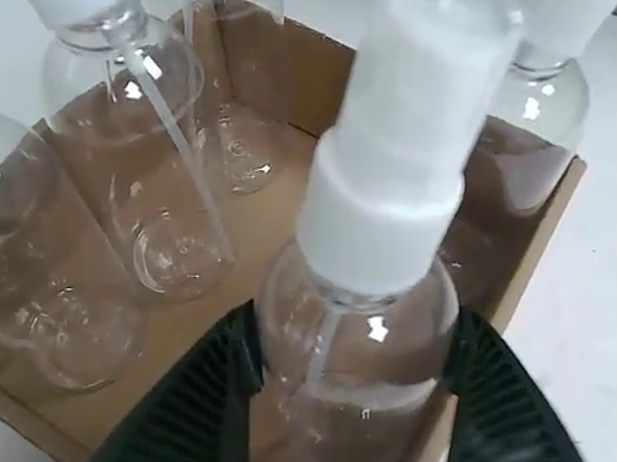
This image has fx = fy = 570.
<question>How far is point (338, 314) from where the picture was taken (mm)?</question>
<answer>107 mm.</answer>
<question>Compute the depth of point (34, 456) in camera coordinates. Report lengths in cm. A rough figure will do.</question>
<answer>Maybe 17 cm.</answer>
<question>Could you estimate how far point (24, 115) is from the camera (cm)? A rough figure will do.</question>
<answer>Close to 24 cm.</answer>
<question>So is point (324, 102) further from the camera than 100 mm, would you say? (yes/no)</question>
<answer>yes</answer>
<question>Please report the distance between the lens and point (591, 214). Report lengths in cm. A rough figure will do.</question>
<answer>Depth: 22 cm.</answer>
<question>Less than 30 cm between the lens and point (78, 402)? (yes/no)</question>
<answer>yes</answer>
